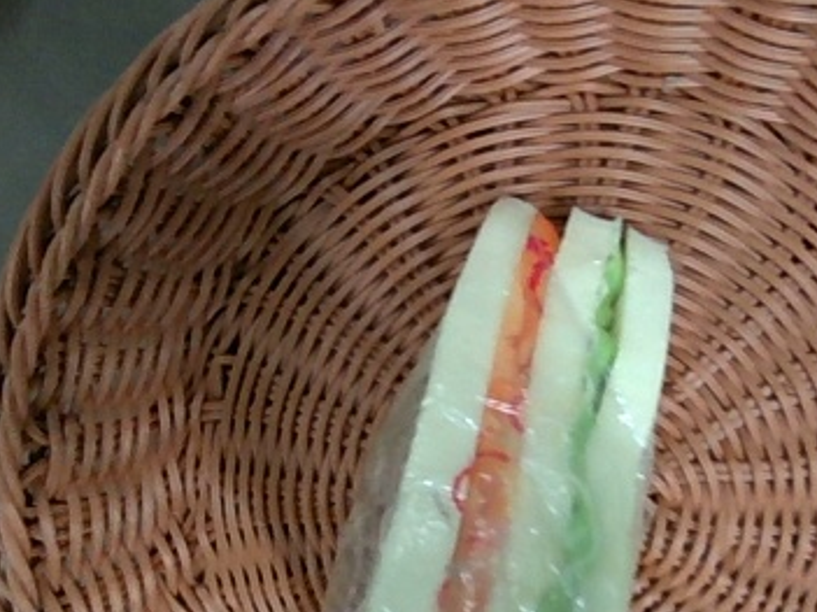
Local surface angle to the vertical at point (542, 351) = 56 degrees
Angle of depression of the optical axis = 79 degrees
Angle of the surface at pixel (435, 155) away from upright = 82 degrees
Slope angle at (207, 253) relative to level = 51 degrees
